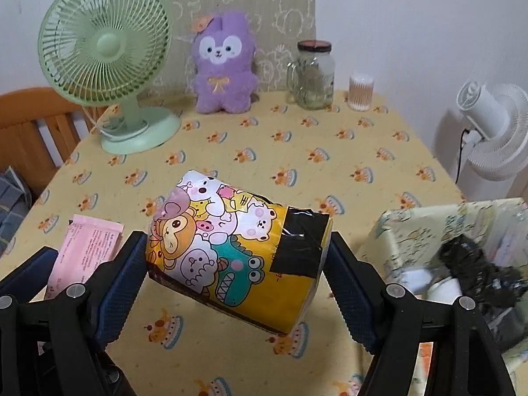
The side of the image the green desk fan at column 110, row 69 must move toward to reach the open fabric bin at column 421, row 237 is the right.
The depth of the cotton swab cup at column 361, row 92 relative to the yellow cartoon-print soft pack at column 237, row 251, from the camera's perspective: farther.
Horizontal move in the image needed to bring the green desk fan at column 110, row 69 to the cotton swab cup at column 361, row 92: right.
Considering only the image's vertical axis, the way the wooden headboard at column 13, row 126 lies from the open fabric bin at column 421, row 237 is up.
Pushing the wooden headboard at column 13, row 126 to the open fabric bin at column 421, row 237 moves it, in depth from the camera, closer
